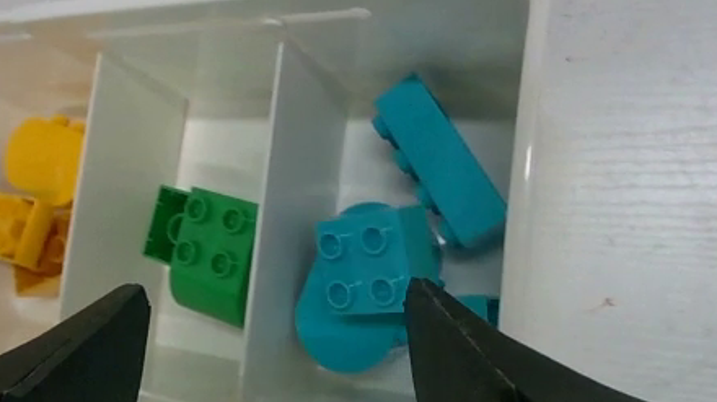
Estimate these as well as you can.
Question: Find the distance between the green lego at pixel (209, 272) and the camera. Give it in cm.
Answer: From the lens, the green lego at pixel (209, 272) is about 23.1 centimeters away.

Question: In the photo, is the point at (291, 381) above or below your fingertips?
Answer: In the photo, the point at (291, 381) is below the fingertips.

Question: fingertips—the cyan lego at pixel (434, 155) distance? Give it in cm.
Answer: The cyan lego at pixel (434, 155) sits 10.1 centimeters from the gripper's fingertips.

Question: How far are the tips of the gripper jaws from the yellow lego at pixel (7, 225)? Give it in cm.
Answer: The distance separating the yellow lego at pixel (7, 225) from the fingertips is 20.5 centimeters.

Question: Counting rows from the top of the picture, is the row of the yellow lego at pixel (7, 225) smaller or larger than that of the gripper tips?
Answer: The row number is smaller for the yellow lego at pixel (7, 225).

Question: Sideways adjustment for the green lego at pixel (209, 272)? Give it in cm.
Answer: Taken left-right from the claw, the green lego at pixel (209, 272) is located 2.6 centimeters left.

